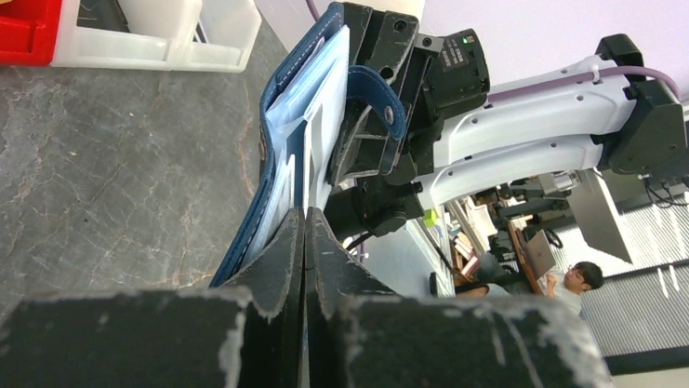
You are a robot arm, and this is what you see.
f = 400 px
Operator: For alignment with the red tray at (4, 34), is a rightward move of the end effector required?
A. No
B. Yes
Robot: A. No
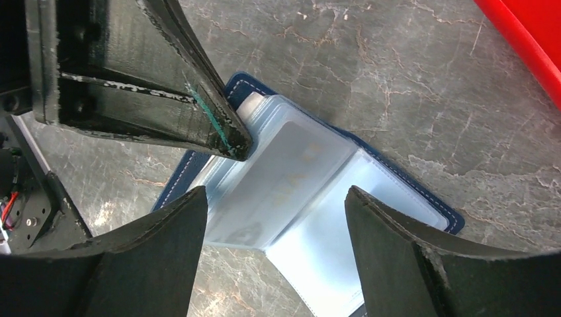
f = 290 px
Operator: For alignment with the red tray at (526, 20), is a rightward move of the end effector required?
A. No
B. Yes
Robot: B. Yes
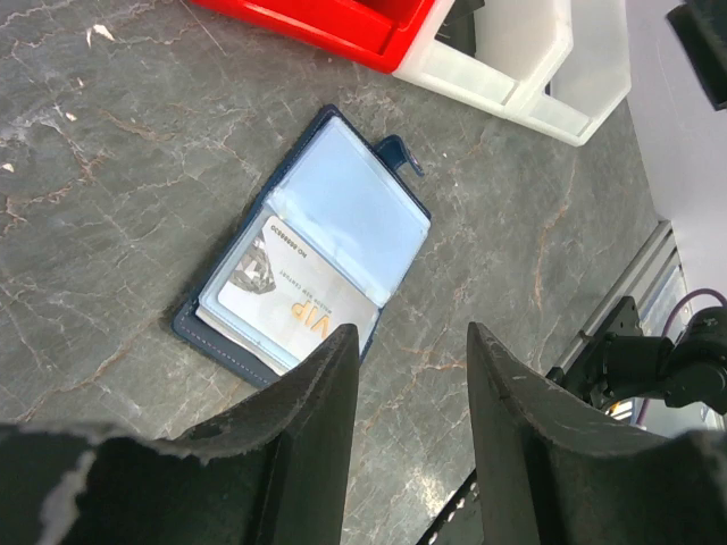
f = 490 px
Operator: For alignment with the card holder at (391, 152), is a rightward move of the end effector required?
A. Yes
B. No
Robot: B. No
